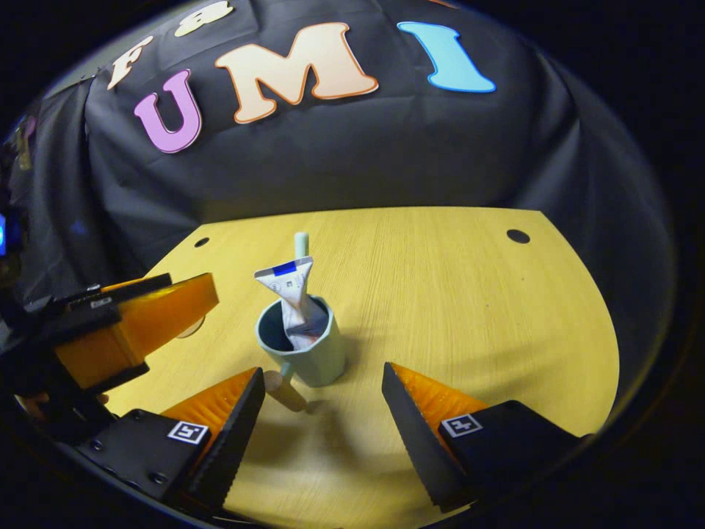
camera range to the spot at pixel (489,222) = 476 millimeters
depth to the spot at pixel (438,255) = 409 millimeters
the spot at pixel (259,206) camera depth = 645 millimeters
